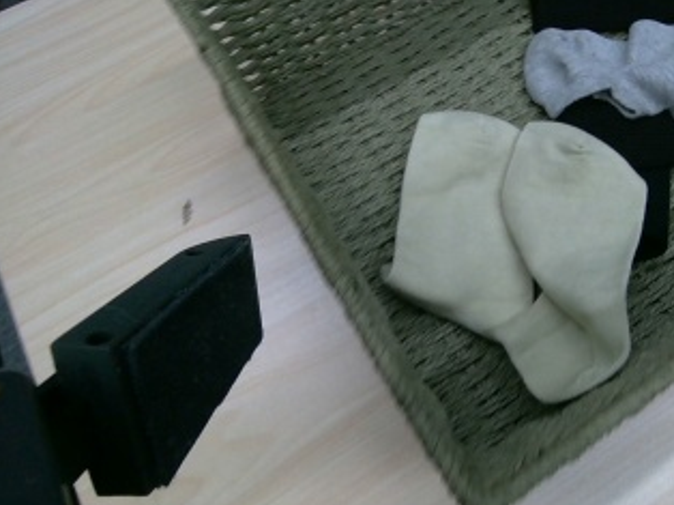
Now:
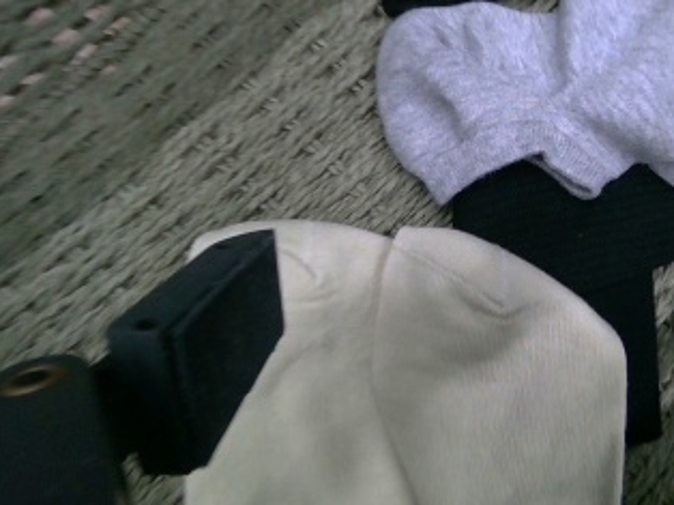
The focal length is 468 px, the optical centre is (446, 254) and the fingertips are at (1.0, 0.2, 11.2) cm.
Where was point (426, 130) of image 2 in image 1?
[549, 80]
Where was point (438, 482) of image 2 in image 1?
[533, 241]
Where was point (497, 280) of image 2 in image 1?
[579, 146]
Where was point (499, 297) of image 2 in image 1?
[580, 149]
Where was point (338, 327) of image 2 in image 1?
[489, 164]
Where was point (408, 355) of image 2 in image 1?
[526, 177]
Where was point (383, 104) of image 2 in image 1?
[527, 69]
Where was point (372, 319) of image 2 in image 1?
[508, 161]
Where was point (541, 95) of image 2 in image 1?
[613, 68]
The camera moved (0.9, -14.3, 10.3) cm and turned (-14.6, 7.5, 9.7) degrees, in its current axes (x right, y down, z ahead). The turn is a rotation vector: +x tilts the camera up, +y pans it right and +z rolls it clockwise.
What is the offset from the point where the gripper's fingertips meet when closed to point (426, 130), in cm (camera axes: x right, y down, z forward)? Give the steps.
Same point in image 1: (549, 80)
Lens distortion: small
With the camera's turn undone = (549, 80) rotated by (14.6, -7.5, -9.7) degrees = (451, -81)
Shift in y = -81 - 130 = -211 px
Pixels from centre = -81 - 254 = -335 px
Depth = (focal length · move down - pixels from centre · move ahead) / shift = (468 · (-14.3) - (-335) · 10.3) / (-211) = (-6692.4 - (-3450.5)) / (-211) = -3241.9 / (-211) = 15.4 cm
Right of the camera = (x - centre x) · depth / focal length = (426 - 446) · 15.4 / 468 = -0.7 cm
Down from the camera = (y - centre y) · depth / focal length = (130 - 254) · 15.4 / 468 = -4.1 cm
From the fingertips = (right, down, depth) - fingertips = (-0.7, -4.1, 15.4) - (1.0, 0.2, 11.2) = (-1.7, -4.3, 4.2) cm
If I closed now, would that point be between the fingertips? no
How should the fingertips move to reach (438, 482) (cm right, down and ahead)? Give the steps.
Same point in image 1: (533, 241)
Lens distortion: small
With the camera's turn undone = (533, 241) rotated by (14.6, -7.5, -9.7) degrees = (459, 110)
Shift in y = 110 - 482 = -372 px
Pixels from centre = 110 - 254 = -144 px
Depth = (focal length · move down - pixels from centre · move ahead) / shift = (468 · (-14.3) - (-144) · 10.3) / (-372) = (-6692.4 - (-1483.2)) / (-372) = -5209.2 / (-372) = 14.0 cm
Right of the camera = (x - centre x) · depth / focal length = (438 - 446) · 14.0 / 468 = -0.2 cm
Down from the camera = (y - centre y) · depth / focal length = (482 - 254) · 14.0 / 468 = 6.8 cm
From the fingertips = (right, down, depth) - fingertips = (-0.2, 6.8, 14.0) - (1.0, 0.2, 11.2) = (-1.2, 6.6, 2.8) cm
If I closed now, would that point be between the fingertips? no
